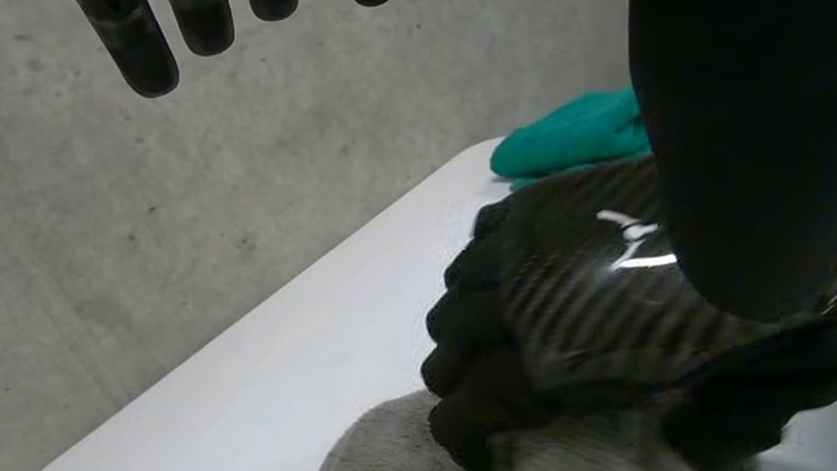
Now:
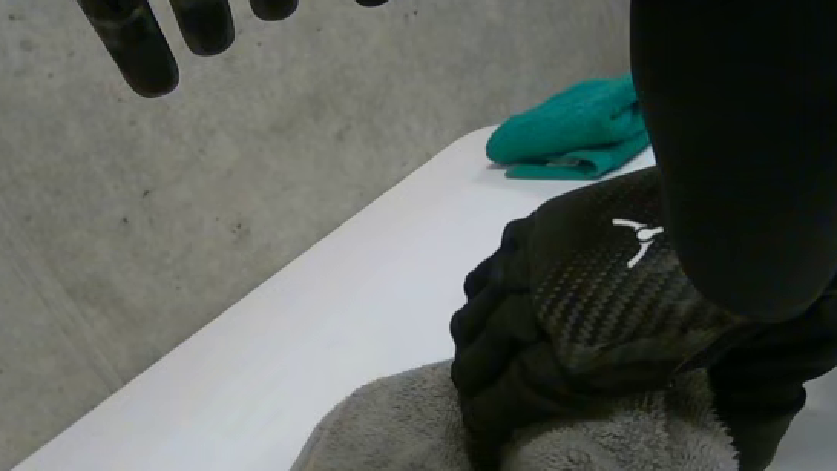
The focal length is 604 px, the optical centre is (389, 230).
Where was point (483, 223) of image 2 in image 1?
hidden
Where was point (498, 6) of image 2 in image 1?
[501, 19]
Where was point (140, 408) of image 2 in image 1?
[147, 426]
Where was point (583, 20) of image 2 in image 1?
[585, 31]
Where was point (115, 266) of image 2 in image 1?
[122, 282]
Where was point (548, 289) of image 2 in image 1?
moved
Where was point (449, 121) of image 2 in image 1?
[453, 134]
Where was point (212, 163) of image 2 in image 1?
[217, 179]
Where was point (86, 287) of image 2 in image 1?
[93, 304]
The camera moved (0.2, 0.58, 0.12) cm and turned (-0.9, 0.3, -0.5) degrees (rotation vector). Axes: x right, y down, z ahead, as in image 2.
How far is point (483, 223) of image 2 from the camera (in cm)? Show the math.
Same point in image 1: hidden, so can't triangulate
Depth ≈ 61.0 cm
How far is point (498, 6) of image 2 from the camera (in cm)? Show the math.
Same point in image 1: (501, 19)
Lens distortion: small
Corrected for the turn = (501, 19) rotated by (0.9, -0.3, 0.5) degrees = (500, 9)
Parallax in y = 9 - 6 = 3 px, too small to triangulate
Depth ≈ 107.4 cm
